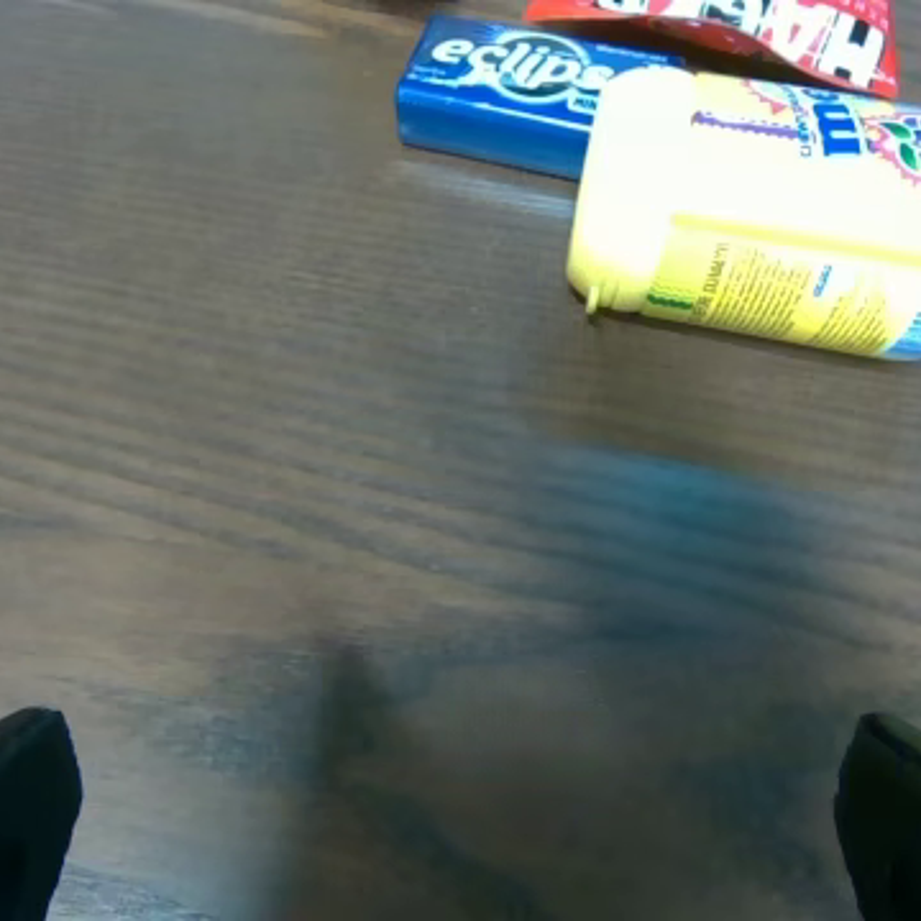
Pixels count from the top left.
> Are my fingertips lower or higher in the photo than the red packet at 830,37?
lower
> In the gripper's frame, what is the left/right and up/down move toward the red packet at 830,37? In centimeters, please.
right by 11.3 and up by 7.8
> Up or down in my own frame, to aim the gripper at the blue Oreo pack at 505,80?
up
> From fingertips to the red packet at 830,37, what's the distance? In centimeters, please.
24.7
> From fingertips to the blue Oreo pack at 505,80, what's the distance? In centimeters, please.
19.5
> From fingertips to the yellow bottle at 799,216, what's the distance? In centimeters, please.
13.7
